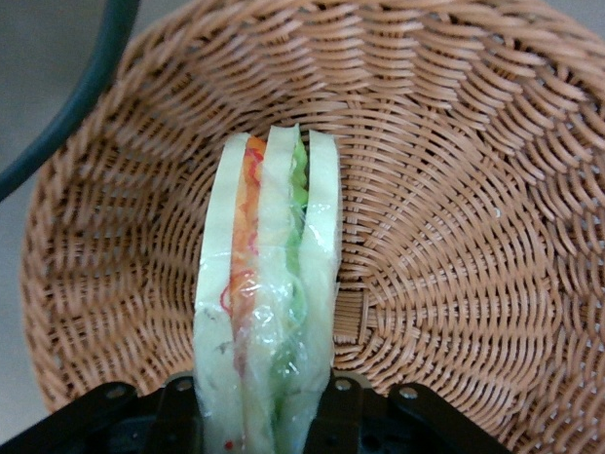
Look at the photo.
Operator: What depth would a depth sensor at the camera report for the point at <310, 49>? Use inches.
Robot: 6.2 inches
Operator: Which is farther away in this picture, the point at <354, 293> or the point at <208, 427>?
Robot: The point at <354, 293>
Operator: closer one? the point at <223, 393> / the point at <378, 250>
Robot: The point at <223, 393>
